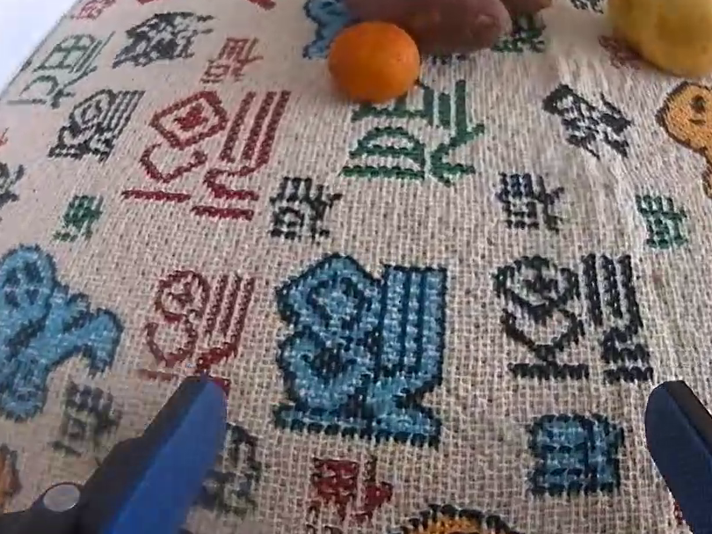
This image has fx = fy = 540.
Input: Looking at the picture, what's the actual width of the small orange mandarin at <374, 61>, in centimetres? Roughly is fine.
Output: 3 centimetres
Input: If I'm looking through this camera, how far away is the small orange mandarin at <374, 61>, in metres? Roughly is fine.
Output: 0.18 metres
